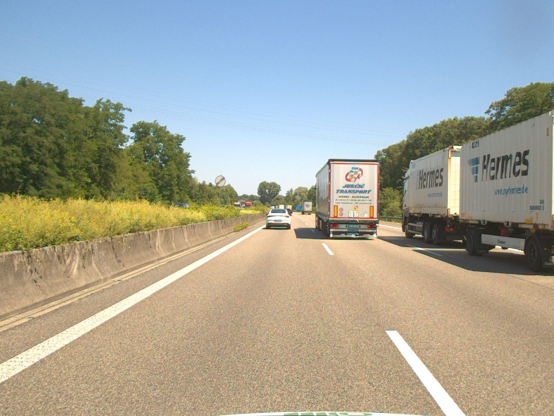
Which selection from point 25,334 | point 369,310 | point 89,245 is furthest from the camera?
point 89,245

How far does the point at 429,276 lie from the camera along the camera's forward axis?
1287 centimetres

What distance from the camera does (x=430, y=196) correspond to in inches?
990

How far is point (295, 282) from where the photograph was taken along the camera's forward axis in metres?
11.7

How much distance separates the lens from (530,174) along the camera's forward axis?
47.2ft

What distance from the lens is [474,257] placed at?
17922 millimetres

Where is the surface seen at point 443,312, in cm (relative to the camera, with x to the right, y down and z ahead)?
(250, 149, 830)

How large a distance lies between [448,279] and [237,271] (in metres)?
4.97

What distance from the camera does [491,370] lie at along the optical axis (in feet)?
17.6

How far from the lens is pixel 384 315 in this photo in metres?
8.15

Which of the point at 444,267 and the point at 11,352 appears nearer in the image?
the point at 11,352

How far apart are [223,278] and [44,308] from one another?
438 centimetres

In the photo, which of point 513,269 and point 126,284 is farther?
point 513,269

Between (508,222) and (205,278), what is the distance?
30.3 ft

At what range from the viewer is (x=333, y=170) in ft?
89.0

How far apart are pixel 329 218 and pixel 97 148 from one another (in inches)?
1942

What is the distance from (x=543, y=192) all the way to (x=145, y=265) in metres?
10.2

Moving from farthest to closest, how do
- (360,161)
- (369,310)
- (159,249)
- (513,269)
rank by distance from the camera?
(360,161) > (159,249) > (513,269) > (369,310)

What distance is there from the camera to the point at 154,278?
12.3 m

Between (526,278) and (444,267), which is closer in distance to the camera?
(526,278)

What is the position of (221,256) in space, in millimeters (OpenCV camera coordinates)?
(-1755, 1462, 17720)

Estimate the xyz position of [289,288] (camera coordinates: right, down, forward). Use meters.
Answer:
(0.25, 1.48, 10.80)

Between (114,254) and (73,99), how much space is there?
5880cm
